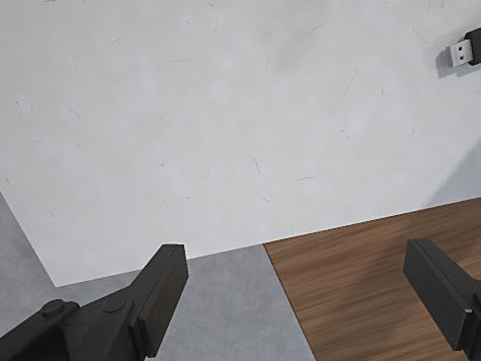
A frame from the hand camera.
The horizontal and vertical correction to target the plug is 4.3 inches to the right and 3.0 inches up.
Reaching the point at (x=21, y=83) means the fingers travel 6.3 inches to the left, 2.2 inches up and 4.0 inches forward.
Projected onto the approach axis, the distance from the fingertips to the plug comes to 3.7 inches.
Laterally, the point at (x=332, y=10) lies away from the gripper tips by 1.0 inches to the right.
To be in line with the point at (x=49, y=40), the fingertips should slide 5.4 inches to the left.
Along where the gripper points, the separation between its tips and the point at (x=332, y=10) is 4.0 inches.
